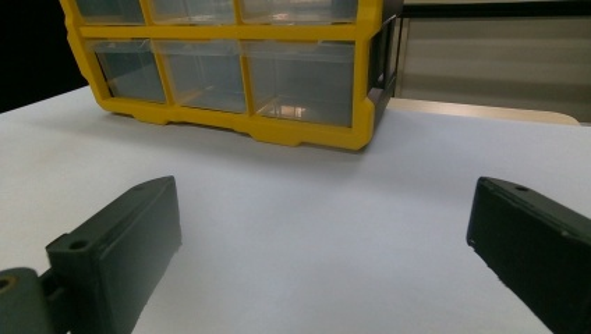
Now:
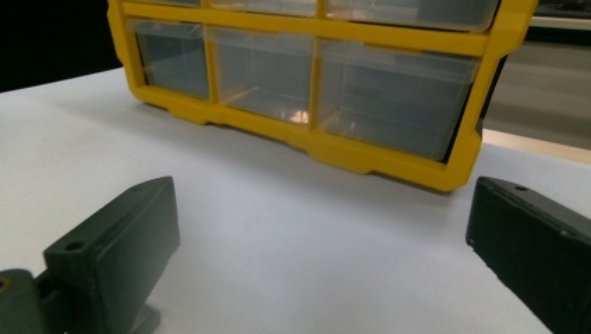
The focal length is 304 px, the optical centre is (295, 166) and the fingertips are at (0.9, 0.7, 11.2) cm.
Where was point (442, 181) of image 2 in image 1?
[351, 141]
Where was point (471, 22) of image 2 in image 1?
[345, 16]
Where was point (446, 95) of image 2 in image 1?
[343, 73]
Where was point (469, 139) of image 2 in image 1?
[361, 105]
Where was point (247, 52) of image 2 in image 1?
[196, 58]
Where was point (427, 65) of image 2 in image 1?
[323, 51]
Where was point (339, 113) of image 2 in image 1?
[277, 100]
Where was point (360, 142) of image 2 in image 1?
[290, 120]
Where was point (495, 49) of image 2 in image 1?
[361, 34]
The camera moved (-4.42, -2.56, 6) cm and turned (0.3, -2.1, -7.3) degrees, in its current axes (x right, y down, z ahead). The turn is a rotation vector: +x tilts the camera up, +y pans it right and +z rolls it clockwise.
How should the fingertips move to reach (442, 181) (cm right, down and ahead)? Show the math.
Same point in image 1: (351, 141)
Lens distortion: small
Corrected for the turn = (351, 141) rotated by (-0.3, 2.1, 7.3) degrees = (365, 150)
Parallax in x = 365 - 442 = -77 px
Pixels from centre = 365 - 295 = 70 px
Depth = (focal length * move right - pixels from centre * move ahead) / parallax = (304 * (-4.42) - 70 * 6) / (-77) = (-1343.68 - 420) / (-77) = -1763.68 / (-77) = 22.9 cm
Right of the camera = (x - centre x) * depth / focal length = (442 - 295) * 22.9 / 304 = 11.1 cm
Down from the camera = (y - centre y) * depth / focal length = (181 - 166) * 22.9 / 304 = 1.1 cm
Offset = (right, down, depth) - fingertips = (11.1, 1.1, 22.9) - (0.9, 0.7, 11.2) = (10.2, 0.4, 11.7) cm
Between the fingers? no
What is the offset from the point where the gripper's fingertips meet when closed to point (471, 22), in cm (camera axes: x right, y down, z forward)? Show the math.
Same point in image 1: (345, 16)
Lens distortion: small
Corrected for the turn = (345, 16) rotated by (-0.3, 2.1, 7.3) degrees = (375, 25)
Parallax in x = 375 - 471 = -96 px
Pixels from centre = 375 - 295 = 80 px
Depth = (focal length * move right - pixels from centre * move ahead) / parallax = (304 * (-4.42) - 80 * 6) / (-96) = (-1343.68 - 480) / (-96) = -1823.68 / (-96) = 19.0 cm
Right of the camera ≈ 11.2 cm
Down from the camera ≈ -9.1 cm
Offset = (right, down, depth) - fingertips = (11.2, -9.1, 19.0) - (0.9, 0.7, 11.2) = (10.3, -9.8, 7.8) cm
Between the fingers? no
